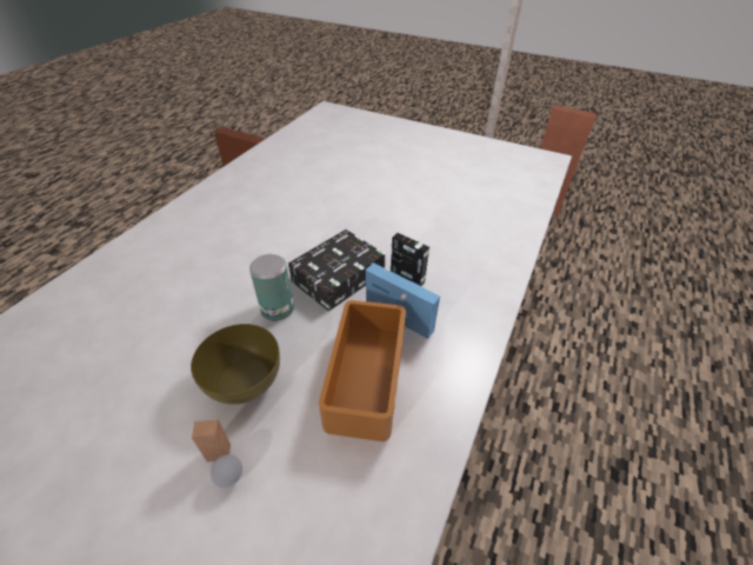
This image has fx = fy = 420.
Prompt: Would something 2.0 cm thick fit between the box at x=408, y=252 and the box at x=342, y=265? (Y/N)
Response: N.

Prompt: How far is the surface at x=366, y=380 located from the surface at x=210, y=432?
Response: 25.8 cm.

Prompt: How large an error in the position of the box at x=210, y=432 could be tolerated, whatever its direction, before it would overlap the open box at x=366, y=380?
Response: 14.0 cm.

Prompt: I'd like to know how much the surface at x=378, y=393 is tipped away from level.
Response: 0°.

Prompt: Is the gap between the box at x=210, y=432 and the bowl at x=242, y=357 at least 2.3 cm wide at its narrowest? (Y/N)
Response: Y.

